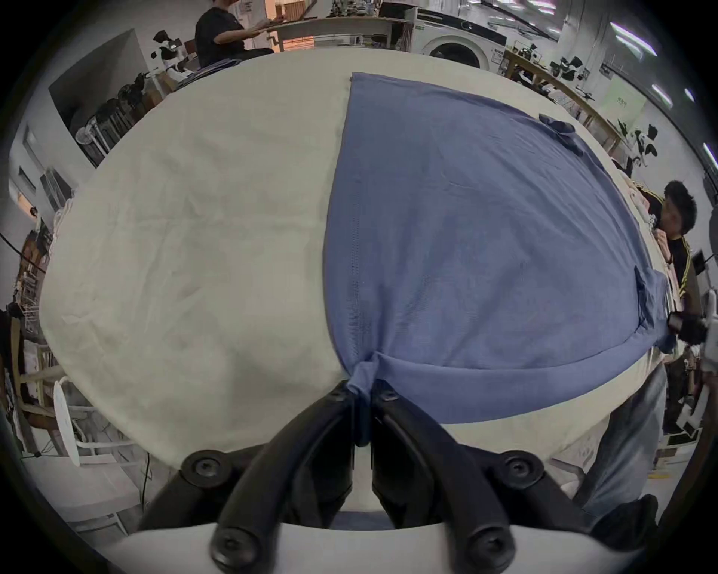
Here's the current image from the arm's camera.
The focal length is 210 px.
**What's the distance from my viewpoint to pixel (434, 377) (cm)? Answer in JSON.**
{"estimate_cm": 15.5}

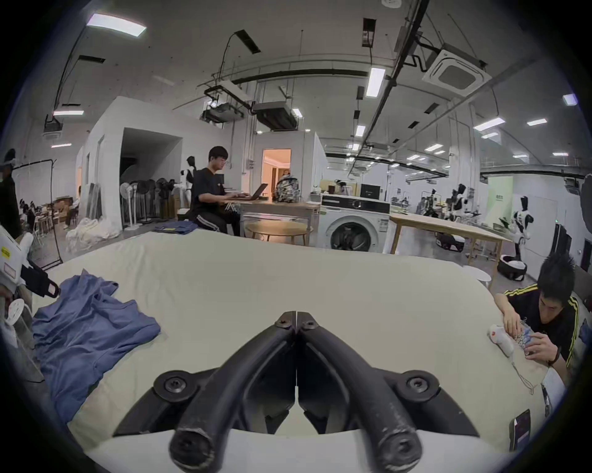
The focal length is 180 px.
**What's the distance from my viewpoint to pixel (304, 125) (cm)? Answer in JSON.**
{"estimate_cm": 777.8}

